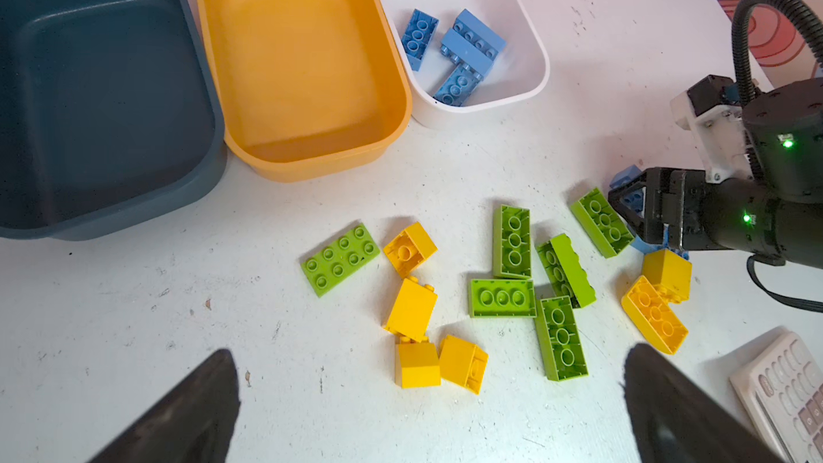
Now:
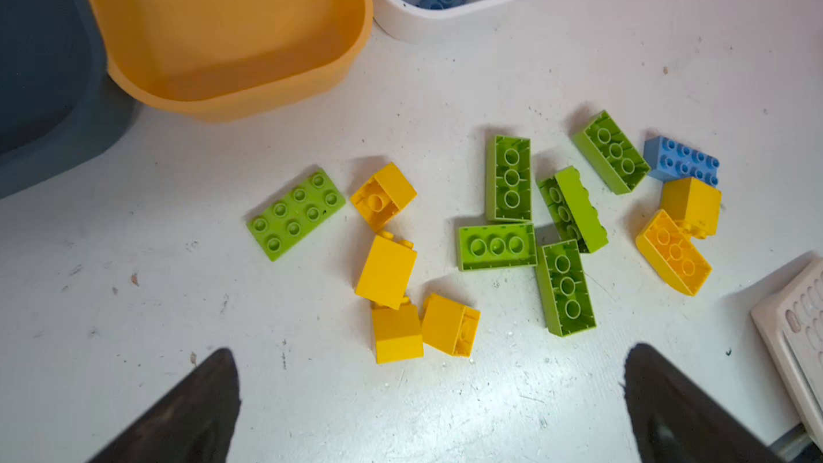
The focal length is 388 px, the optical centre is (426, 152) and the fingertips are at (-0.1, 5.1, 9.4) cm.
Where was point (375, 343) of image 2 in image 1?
[399, 372]
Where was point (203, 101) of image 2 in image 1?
[285, 163]
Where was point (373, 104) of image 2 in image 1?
[404, 175]
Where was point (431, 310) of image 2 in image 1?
[447, 348]
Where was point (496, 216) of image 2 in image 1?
[501, 272]
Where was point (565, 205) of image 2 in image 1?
[559, 266]
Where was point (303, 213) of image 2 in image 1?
[346, 258]
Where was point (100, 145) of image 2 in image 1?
[197, 195]
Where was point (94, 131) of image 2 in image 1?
[203, 181]
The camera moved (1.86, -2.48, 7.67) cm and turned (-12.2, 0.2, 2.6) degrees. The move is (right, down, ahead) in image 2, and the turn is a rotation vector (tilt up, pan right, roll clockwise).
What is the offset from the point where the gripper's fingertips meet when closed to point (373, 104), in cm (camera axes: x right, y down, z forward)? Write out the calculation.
In image 1: (404, 175)
Lens distortion: small
Corrected for the turn = (404, 175) rotated by (12.2, -0.2, -2.6) degrees = (402, 93)
Parallax in x = 402 − 373 = 29 px
Pixels from centre = 402 − 426 = -24 px
Depth = (focal length × move right − pixels from centre × move ahead) / parallax = (388 × 1.86 − (-24) × 7.67) / 29 = (721.68 − (-184.08)) / 29 = 905.76 / 29 = 31.2 cm
Right of the camera ≈ -4.3 cm
Down from the camera ≈ -3.6 cm
Offset = (right, down, depth) − fingertips = (-4.3, -3.6, 31.2) − (-0.1, 5.1, 9.4) = (-4.2, -8.7, 21.8) cm
Between the fingers? no
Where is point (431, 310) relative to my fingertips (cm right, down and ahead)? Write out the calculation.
In image 1: (447, 348)
Lens distortion: small, but non-square pixels can throw off triangulation
Estimated depth ≈ 28.1 cm
Right of the camera ≈ 0.4 cm
Down from the camera ≈ 10.7 cm
Offset = (right, down, depth) − fingertips = (0.4, 10.7, 28.1) − (-0.1, 5.1, 9.4) = (0.5, 5.6, 18.7) cm
Between the fingers? no
